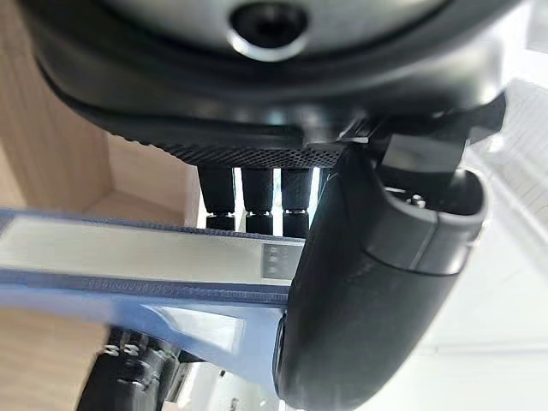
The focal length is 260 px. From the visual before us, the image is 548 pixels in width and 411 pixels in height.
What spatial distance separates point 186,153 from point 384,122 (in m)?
0.061

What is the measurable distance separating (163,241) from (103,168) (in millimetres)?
690

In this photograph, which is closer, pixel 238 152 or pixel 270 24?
pixel 270 24

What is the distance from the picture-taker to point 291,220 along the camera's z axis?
0.154 meters

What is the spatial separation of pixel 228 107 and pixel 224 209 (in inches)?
4.02

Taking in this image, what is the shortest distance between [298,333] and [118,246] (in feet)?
0.271

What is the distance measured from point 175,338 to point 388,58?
150mm

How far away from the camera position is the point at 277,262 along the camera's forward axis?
110 millimetres

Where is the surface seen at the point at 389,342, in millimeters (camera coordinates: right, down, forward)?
(28, 35, 71)

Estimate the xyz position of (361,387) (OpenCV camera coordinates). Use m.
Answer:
(0.025, 0.056, 0.084)

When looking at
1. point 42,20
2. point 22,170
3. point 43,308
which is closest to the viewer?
point 42,20

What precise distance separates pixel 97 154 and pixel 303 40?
29.38 inches

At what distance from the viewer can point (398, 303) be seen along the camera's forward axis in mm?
63

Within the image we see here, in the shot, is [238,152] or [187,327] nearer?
[238,152]

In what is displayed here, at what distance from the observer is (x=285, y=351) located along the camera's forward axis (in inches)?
3.62

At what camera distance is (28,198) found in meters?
0.481

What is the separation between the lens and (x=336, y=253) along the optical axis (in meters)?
0.063

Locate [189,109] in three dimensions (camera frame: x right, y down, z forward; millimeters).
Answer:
(-19, -21, 51)

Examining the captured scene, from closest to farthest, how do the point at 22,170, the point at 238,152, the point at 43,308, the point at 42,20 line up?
the point at 42,20 → the point at 238,152 → the point at 43,308 → the point at 22,170

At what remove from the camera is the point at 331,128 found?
55 millimetres

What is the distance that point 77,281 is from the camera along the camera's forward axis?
0.348 feet

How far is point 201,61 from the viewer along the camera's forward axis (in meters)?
0.045
